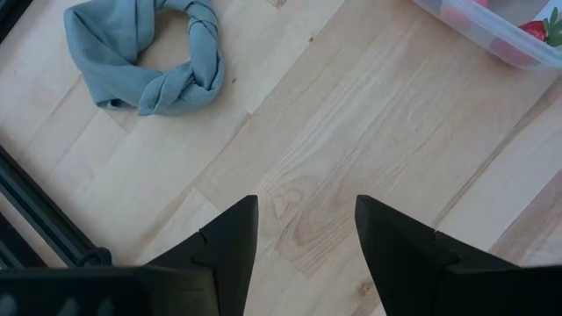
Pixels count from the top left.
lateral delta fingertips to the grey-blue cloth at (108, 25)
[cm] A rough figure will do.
18 cm to the left
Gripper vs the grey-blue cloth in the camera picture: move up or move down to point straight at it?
up
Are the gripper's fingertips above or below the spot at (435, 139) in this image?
below
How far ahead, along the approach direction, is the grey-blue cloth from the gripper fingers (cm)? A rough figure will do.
21 cm
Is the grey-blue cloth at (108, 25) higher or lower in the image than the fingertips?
higher
